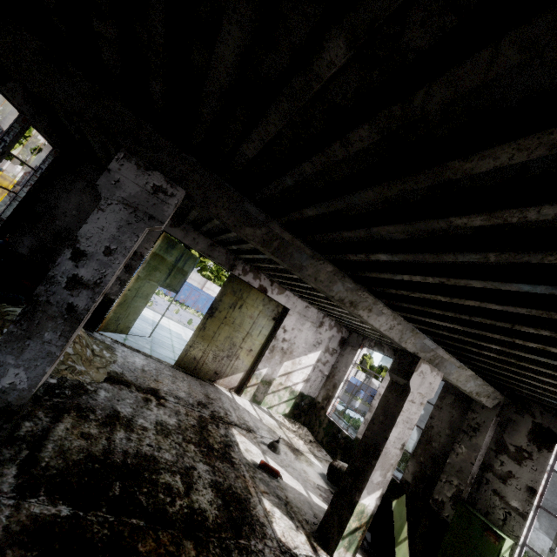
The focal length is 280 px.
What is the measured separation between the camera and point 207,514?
4344mm

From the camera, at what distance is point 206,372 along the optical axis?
410 inches

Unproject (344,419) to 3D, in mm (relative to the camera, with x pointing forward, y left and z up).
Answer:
(18734, -4420, -9455)

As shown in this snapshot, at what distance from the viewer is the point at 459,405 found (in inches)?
300

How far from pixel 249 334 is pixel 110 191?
842 centimetres

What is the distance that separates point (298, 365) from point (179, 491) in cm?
756

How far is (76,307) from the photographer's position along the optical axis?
3182mm

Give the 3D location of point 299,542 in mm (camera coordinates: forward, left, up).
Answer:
(4902, -375, -4650)

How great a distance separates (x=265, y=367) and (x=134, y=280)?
5767 mm

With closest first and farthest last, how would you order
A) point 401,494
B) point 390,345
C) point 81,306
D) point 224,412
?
point 81,306
point 401,494
point 224,412
point 390,345

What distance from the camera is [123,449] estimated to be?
15.3ft

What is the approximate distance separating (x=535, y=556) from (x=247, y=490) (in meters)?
14.7

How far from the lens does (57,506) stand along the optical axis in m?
3.22

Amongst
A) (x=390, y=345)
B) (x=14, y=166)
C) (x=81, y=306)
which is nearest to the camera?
(x=81, y=306)

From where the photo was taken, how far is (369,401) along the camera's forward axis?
131 ft

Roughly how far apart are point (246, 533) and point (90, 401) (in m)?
3.68

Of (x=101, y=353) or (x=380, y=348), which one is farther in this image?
(x=380, y=348)

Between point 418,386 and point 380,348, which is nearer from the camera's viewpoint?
point 418,386

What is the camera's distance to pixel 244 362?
432 inches

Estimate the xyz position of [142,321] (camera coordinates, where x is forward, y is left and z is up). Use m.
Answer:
(13.79, 6.74, -2.13)

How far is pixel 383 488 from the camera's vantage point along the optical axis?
5.35 metres

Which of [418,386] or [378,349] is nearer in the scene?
[418,386]

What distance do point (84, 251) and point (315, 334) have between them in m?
9.83
